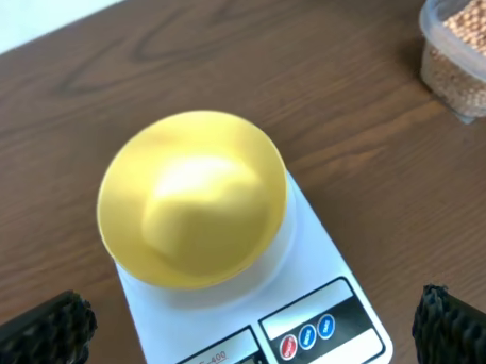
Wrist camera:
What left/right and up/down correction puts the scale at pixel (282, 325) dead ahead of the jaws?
To aim the arm at the scale, jog it 1.9 centimeters to the right and 11.0 centimeters down.
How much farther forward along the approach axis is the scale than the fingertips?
The axial distance from the jaws to the scale is 9.8 centimeters.
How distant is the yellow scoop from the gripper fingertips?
Distance from the claw tips to the yellow scoop is estimated at 16.6 centimeters.
